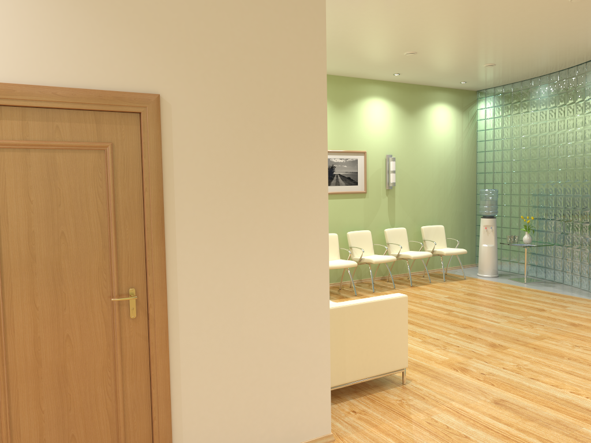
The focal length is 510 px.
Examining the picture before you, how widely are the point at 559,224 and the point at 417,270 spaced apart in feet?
7.91

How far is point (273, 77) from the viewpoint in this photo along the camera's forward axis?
2.95 metres

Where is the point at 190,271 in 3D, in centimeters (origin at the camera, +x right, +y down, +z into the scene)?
(-57, 27, 276)

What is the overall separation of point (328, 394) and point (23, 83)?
2441 millimetres

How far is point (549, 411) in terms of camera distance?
3.65 m

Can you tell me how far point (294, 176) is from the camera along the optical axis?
10.0 ft

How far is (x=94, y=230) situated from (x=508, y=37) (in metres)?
5.48

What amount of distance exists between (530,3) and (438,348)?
347 centimetres

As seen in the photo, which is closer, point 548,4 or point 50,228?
point 50,228

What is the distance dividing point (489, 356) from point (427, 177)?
4.85 metres

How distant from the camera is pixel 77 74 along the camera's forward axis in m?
2.42

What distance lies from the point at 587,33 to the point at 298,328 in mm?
5270

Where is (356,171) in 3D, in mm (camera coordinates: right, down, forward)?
(994, -815, 8355)

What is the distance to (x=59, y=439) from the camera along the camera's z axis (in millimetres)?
2480

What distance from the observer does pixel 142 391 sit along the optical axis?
267 centimetres

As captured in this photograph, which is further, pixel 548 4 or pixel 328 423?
pixel 548 4

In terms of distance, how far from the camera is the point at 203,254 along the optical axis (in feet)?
9.15

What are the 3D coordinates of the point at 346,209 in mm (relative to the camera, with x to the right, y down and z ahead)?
(818, -201, 8293)

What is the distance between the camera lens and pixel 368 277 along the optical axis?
28.2 feet

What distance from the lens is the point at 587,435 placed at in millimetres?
3301

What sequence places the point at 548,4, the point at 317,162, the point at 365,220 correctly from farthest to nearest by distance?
the point at 365,220 → the point at 548,4 → the point at 317,162

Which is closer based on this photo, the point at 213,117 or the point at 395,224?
the point at 213,117

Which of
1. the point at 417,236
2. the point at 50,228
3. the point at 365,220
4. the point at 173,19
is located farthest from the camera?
the point at 417,236
